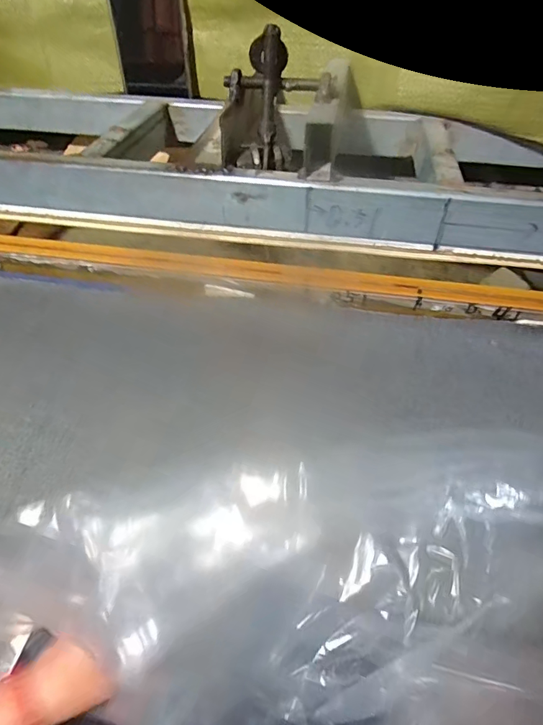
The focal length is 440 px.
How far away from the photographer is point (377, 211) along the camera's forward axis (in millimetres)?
324

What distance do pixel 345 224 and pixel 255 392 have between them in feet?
0.517

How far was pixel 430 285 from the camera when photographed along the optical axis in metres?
0.383

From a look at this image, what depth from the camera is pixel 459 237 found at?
327 mm

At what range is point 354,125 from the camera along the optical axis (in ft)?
1.468

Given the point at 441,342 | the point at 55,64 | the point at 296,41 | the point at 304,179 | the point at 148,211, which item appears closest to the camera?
the point at 304,179

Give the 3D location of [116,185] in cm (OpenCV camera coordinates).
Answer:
(-12.1, -13.8, 34.1)

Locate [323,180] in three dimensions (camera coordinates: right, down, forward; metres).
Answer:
(0.038, -0.134, 0.321)

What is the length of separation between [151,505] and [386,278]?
276 mm

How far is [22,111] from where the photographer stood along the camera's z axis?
50.4 centimetres

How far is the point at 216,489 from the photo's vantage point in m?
0.346

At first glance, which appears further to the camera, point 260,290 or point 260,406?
point 260,290

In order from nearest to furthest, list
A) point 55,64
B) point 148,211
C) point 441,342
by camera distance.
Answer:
point 148,211
point 441,342
point 55,64

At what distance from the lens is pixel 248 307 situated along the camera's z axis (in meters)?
0.419

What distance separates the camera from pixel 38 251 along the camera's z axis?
0.439 meters

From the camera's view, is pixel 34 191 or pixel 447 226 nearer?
pixel 447 226

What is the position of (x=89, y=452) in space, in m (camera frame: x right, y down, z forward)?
(-0.151, 0.074, 0.362)

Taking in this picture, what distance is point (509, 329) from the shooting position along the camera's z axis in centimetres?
40.0

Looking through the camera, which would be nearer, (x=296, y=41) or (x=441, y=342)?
(x=441, y=342)

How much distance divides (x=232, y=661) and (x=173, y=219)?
33.4 cm

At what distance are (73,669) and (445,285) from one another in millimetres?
453

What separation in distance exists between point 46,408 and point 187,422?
129mm

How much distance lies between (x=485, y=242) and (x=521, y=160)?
0.198m
